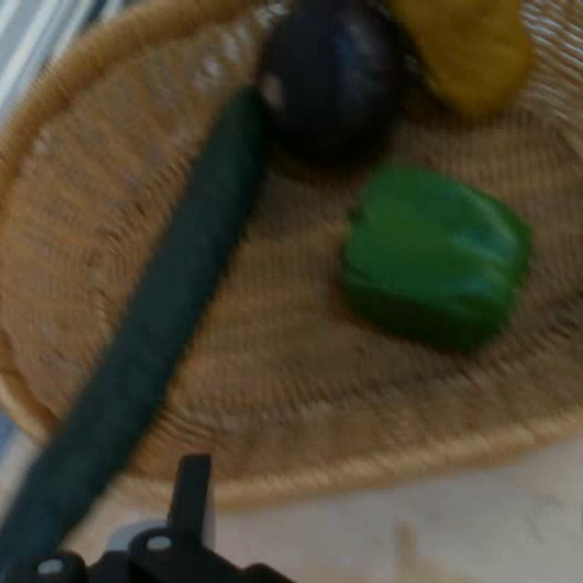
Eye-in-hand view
How broad is the green bell pepper at (x=435, y=271)? Measure in m. Digits only. -> 0.076
dist the green bell pepper at (x=435, y=271) to the long dark green cucumber at (x=117, y=406)? Measure in m. Digits only. -> 0.155
